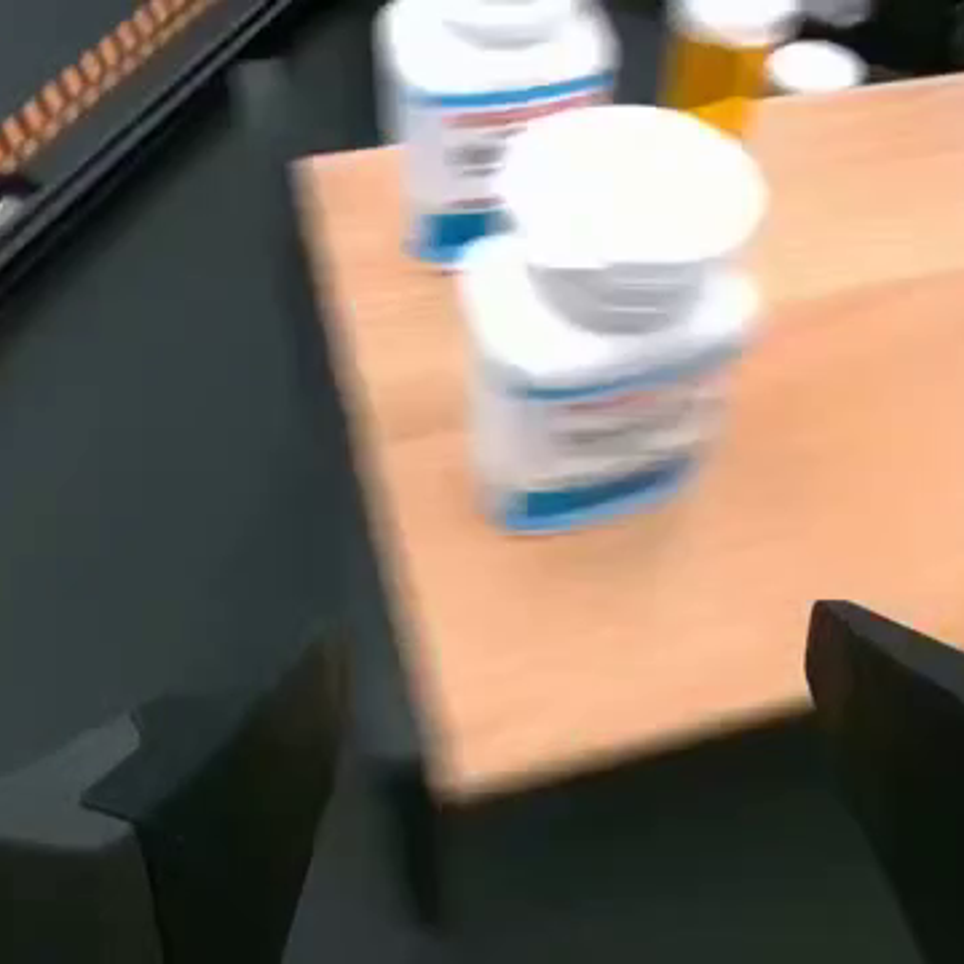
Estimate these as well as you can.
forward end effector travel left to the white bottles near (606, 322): 2.0 inches
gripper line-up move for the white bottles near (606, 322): right by 0.3 inches, up by 1.3 inches
